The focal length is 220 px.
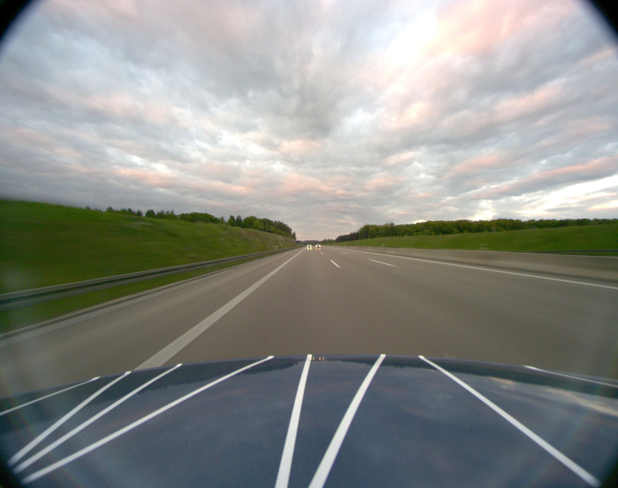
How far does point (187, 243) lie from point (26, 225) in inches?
383

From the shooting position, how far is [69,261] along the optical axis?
8939 millimetres

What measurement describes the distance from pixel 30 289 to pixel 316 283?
30.2 ft

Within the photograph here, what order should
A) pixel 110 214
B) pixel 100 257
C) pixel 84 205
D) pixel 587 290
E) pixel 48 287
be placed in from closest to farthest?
1. pixel 587 290
2. pixel 48 287
3. pixel 100 257
4. pixel 84 205
5. pixel 110 214

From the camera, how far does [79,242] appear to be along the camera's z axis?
1034 cm

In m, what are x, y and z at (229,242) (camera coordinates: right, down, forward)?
(-10.80, -0.47, 29.21)

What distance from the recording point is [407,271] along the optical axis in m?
12.0

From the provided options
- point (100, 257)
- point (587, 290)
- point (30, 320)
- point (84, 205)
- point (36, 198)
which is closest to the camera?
point (30, 320)

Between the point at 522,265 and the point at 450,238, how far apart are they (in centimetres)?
5042

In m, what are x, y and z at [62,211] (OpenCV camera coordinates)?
(-13.87, -1.96, 12.13)

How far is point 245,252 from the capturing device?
28680 millimetres

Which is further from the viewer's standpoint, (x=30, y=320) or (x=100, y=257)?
(x=100, y=257)

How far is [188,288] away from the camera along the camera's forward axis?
872 centimetres

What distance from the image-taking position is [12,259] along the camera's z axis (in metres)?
7.31

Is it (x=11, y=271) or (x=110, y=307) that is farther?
(x=11, y=271)

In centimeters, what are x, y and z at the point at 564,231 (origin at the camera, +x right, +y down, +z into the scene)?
(3514, -206, 2994)

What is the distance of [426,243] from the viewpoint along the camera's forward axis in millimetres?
62114

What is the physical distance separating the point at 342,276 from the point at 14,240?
519 inches

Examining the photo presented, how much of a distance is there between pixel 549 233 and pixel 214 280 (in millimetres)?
44767

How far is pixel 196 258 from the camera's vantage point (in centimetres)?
1720

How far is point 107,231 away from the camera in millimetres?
12891

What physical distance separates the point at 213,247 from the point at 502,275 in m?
22.5

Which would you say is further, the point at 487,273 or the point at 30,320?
the point at 487,273
